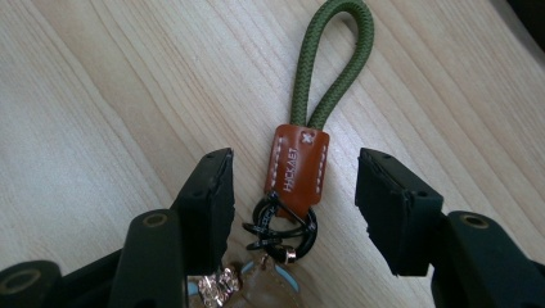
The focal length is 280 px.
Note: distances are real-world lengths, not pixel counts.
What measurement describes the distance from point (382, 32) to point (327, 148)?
65mm

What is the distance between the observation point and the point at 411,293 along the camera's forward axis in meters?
0.128

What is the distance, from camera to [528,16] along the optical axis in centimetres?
13.5

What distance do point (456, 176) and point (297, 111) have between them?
83 mm

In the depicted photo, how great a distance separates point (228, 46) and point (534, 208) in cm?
16.5

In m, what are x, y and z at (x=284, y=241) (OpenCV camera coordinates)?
(0.006, 0.040, 0.126)

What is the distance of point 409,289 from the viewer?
0.420 feet

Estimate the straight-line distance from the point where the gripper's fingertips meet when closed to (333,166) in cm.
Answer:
2.7

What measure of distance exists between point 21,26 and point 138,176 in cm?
9.2

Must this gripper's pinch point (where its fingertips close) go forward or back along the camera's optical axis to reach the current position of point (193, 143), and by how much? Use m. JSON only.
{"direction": "forward", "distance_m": 0.018}

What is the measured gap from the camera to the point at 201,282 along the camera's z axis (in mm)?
123

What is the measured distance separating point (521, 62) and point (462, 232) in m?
0.127

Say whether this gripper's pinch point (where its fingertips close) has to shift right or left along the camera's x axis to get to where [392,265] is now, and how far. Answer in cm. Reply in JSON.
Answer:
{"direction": "right", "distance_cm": 2.4}

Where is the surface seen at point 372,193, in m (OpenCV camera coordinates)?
(0.031, 0.012, 0.088)

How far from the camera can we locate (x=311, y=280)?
0.127m

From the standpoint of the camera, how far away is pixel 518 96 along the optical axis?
0.445 feet

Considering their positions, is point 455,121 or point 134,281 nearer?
point 134,281

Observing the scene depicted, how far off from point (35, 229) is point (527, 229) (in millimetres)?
228

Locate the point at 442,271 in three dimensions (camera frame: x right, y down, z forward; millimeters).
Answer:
(40, 28, 66)

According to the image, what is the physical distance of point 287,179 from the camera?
11.8 centimetres

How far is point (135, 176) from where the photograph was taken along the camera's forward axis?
129mm

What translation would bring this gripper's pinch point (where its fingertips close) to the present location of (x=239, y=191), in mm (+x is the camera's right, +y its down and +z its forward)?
(-24, 11, 17)

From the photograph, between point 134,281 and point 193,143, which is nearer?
point 134,281

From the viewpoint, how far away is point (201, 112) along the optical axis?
0.131 metres
